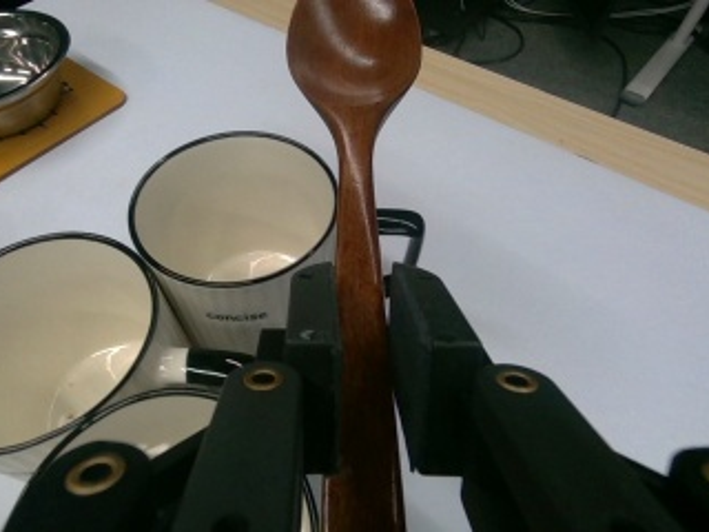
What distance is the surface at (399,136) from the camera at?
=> 366 mm
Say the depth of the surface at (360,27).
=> 162 mm
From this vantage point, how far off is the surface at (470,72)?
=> 454 mm
